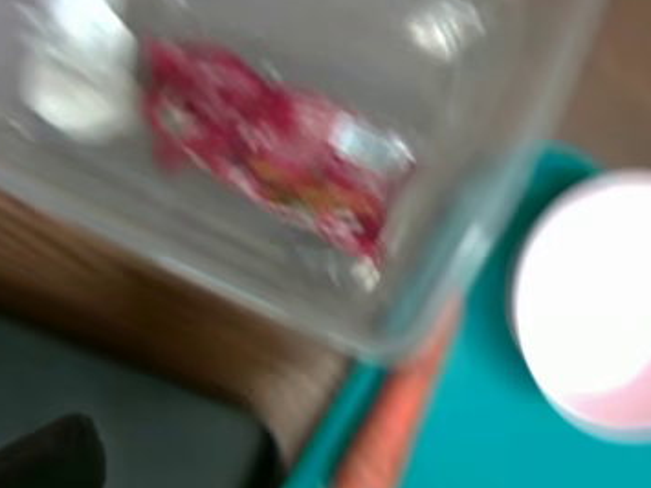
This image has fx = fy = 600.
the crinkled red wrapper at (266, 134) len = 12 centimetres
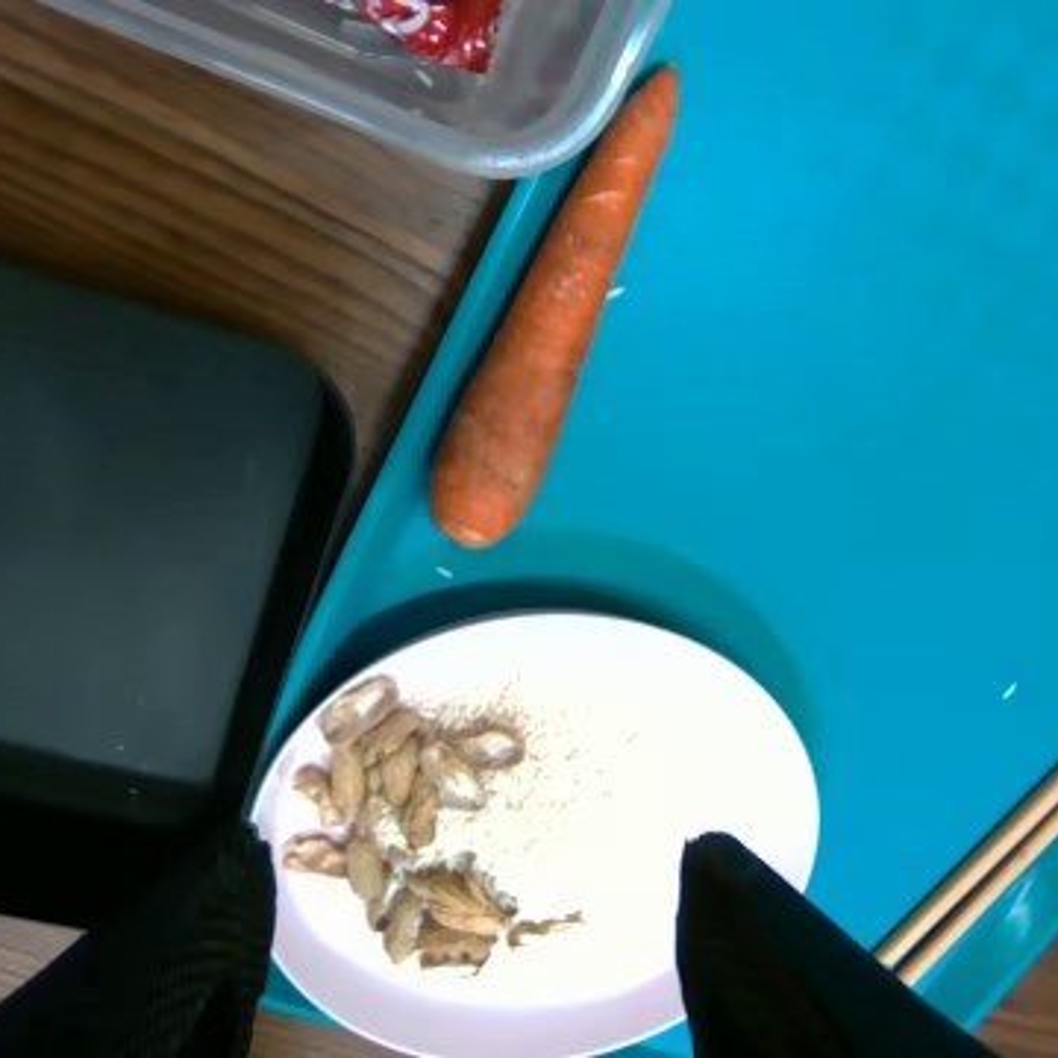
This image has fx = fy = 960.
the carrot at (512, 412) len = 13 centimetres
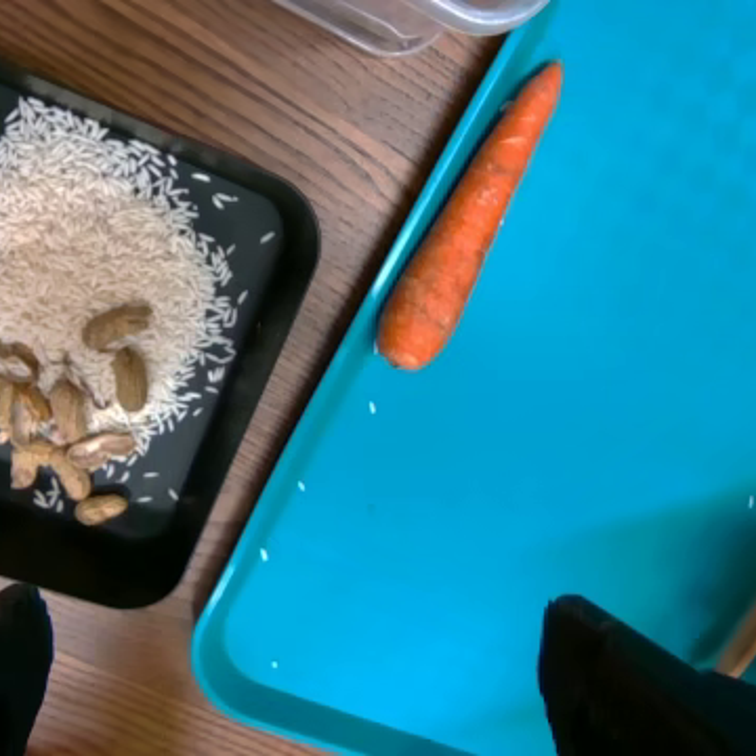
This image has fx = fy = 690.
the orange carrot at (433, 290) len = 12 centimetres
